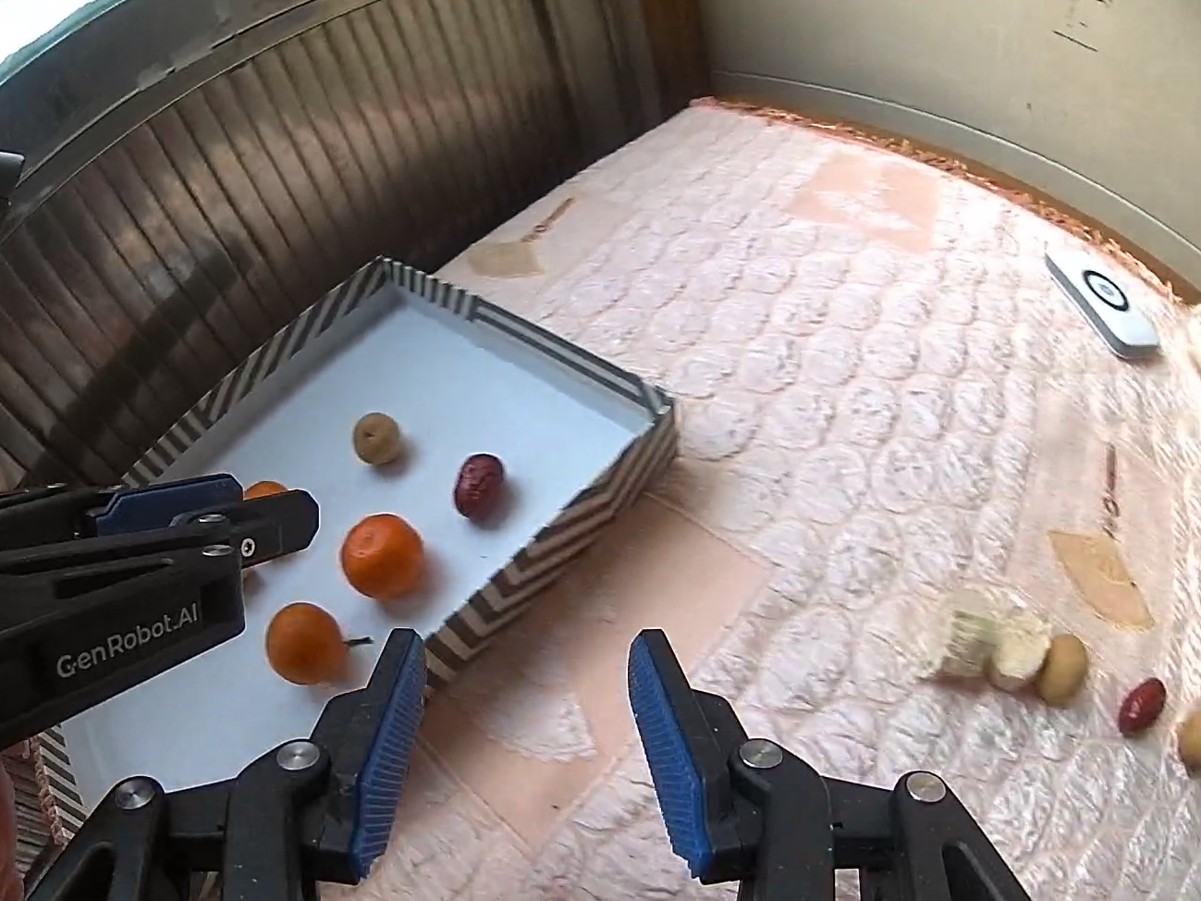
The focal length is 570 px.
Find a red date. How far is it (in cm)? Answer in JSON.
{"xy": [479, 481], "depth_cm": 23.0}
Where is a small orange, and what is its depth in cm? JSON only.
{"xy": [382, 556], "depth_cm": 21.3}
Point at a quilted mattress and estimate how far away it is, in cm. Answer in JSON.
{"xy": [906, 418], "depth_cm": 21.5}
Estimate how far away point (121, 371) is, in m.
0.332
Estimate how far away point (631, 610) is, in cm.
20.4
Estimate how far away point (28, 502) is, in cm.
12.5
